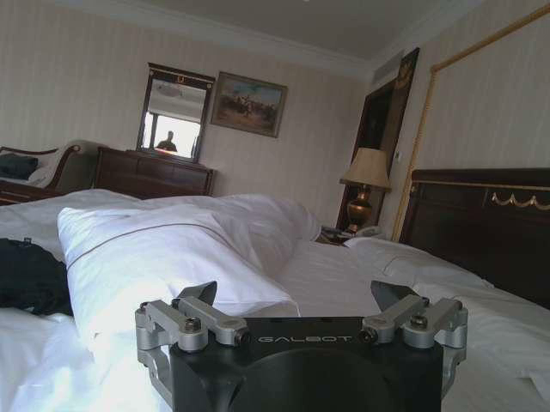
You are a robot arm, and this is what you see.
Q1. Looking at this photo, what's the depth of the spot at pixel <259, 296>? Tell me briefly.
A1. It's 1.6 ft away.

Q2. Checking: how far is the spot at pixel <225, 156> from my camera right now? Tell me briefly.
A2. About 13.0 ft.

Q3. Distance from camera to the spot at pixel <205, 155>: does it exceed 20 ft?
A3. No

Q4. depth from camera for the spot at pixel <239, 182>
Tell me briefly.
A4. 13.1 ft or so.

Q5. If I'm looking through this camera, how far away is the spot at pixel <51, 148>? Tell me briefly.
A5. 12.3 ft from the camera.

